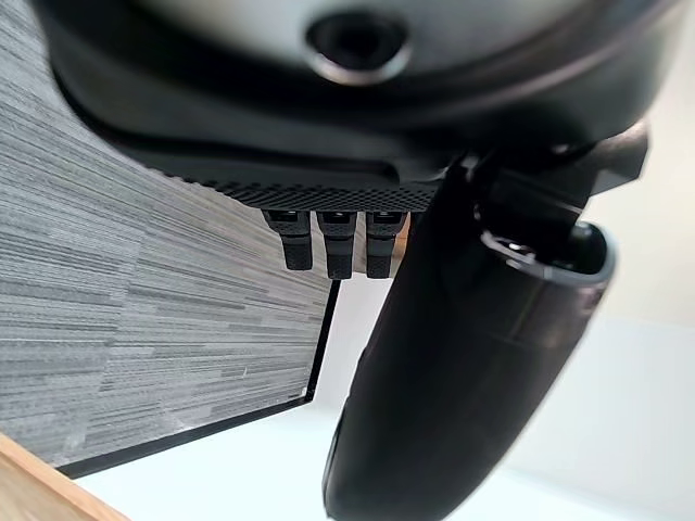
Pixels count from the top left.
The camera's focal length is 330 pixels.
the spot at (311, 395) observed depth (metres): 1.328
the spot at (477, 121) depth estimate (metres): 0.055
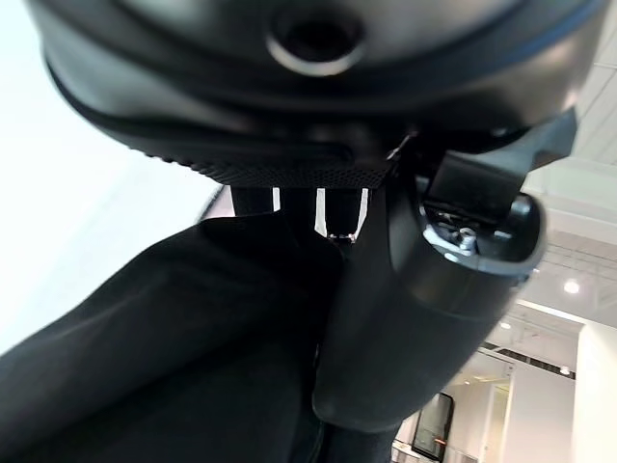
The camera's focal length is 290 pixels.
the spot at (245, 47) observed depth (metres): 0.049
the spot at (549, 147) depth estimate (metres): 0.064
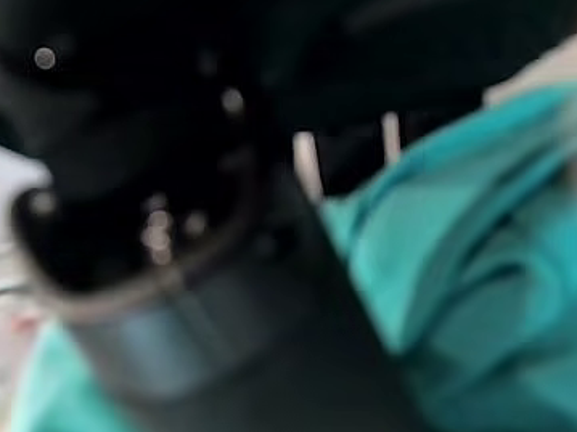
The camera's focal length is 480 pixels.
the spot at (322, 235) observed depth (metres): 0.070
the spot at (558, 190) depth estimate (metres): 0.131
